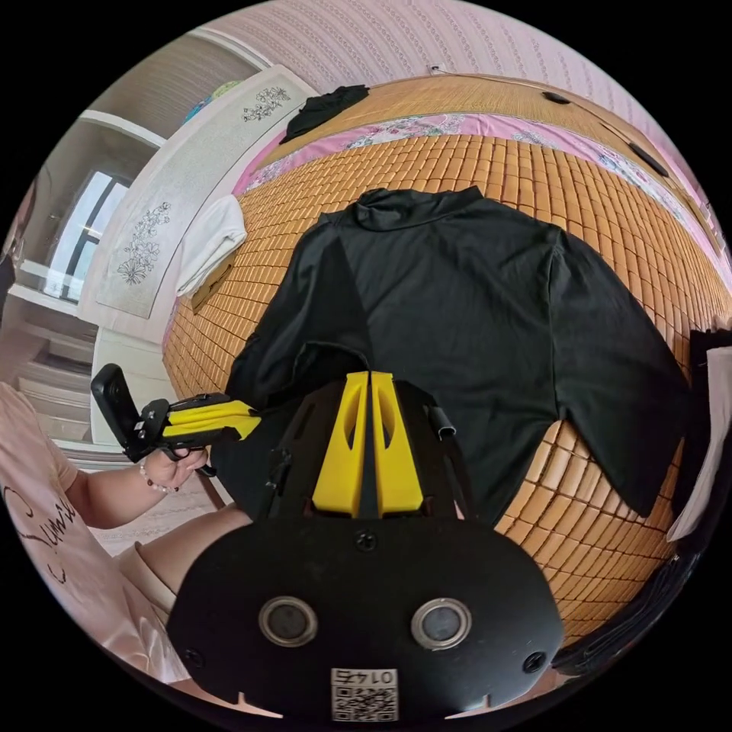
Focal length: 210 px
**How far is the spot at pixel (296, 488) from where the picture was taken (metres)?**
0.061 m.

**Distance of the spot at pixel (191, 281) from the lens (metres)?**
0.458 m.

**ok so the spot at pixel (290, 235) and the spot at pixel (316, 260), which one is further away from the camera in this shot**
The spot at pixel (290, 235).

**The spot at pixel (252, 529) or the spot at pixel (444, 218): which one is nearer the camera?**
The spot at pixel (252, 529).

**What's the distance to the spot at pixel (524, 325) from the camera position (metres)?**
0.177 m.

**Straight-line distance, the spot at pixel (316, 260) to the spot at pixel (444, 218) (metres)?**
0.200 m.

